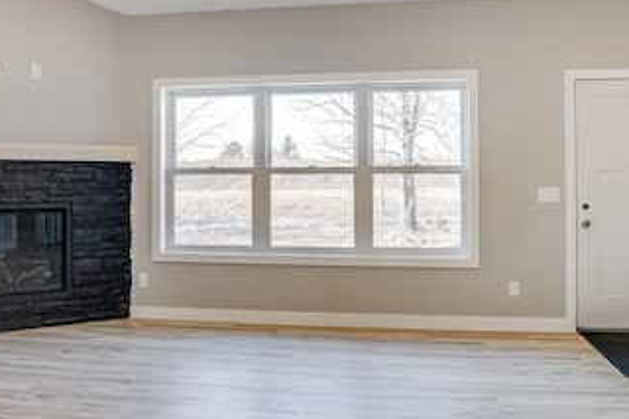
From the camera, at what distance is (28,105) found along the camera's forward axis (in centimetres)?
492

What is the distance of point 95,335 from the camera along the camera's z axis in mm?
4766

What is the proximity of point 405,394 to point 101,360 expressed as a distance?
2008 millimetres

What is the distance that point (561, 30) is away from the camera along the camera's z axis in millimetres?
4728

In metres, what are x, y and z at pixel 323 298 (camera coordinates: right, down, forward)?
(0.07, 0.72, 5.13)

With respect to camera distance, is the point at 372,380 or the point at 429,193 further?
the point at 429,193

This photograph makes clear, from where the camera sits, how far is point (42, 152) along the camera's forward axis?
4.89 meters

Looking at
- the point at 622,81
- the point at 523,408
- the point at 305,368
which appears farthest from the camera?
the point at 622,81

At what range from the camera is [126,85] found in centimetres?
538

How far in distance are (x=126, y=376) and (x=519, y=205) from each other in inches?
123

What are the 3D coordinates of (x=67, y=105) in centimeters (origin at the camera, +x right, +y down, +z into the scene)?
(-205, -87, 511)

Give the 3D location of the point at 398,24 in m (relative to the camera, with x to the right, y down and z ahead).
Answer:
(0.68, -1.51, 4.92)

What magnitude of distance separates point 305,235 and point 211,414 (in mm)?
2296

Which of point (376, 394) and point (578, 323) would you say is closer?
point (376, 394)

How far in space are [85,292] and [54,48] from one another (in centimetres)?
203

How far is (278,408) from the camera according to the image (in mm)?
3226

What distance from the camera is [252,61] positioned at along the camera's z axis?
5.15 meters

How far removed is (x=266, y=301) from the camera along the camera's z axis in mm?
5209

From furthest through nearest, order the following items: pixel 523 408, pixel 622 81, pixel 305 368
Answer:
1. pixel 622 81
2. pixel 305 368
3. pixel 523 408

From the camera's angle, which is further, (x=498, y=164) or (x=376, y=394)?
(x=498, y=164)

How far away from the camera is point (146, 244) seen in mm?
5390

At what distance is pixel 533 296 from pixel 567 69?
1790 mm

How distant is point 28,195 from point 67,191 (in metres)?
0.30
